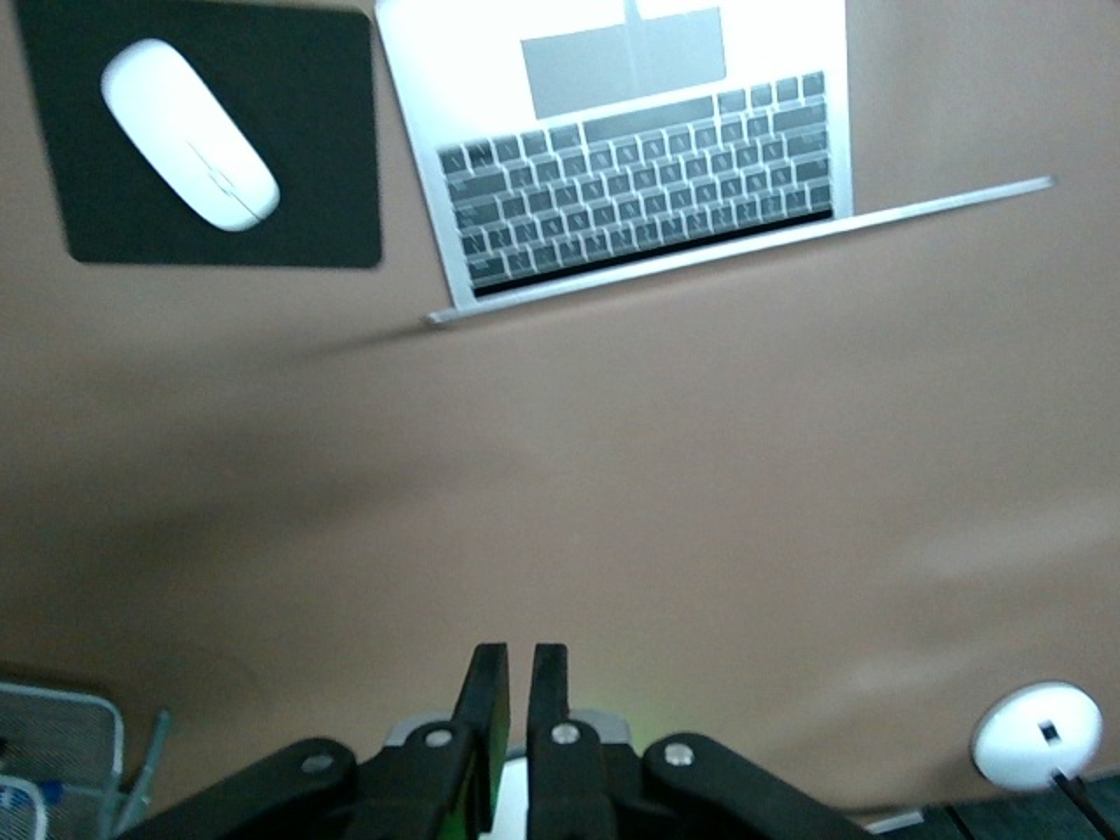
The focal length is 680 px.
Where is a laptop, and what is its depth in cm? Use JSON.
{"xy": [601, 140], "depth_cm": 46.1}
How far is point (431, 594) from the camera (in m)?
0.580
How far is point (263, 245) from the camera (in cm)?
46.3
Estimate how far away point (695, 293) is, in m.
0.513
